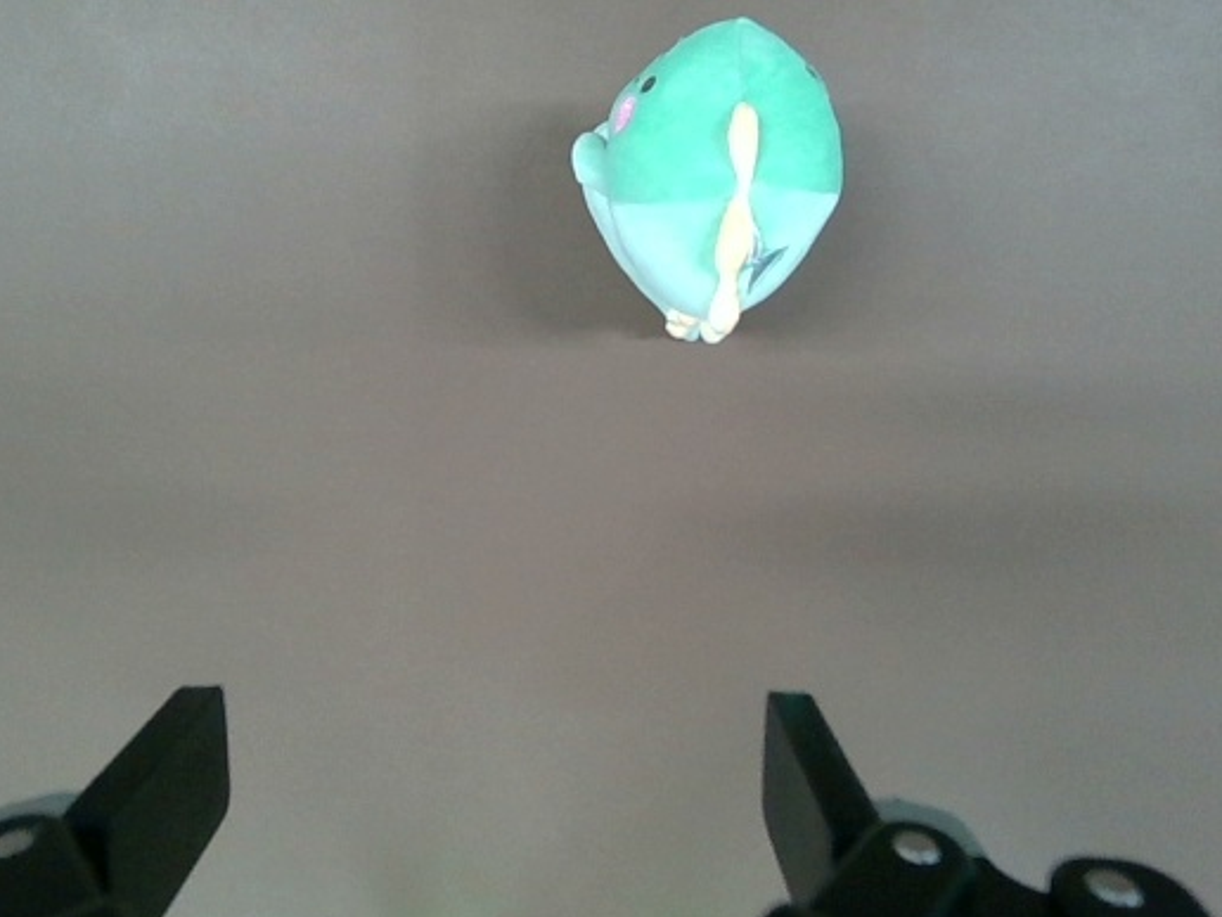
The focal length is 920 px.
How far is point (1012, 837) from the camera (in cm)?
63.1
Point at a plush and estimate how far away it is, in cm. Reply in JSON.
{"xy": [709, 174], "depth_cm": 36.9}
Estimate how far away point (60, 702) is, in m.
0.633
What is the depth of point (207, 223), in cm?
55.8
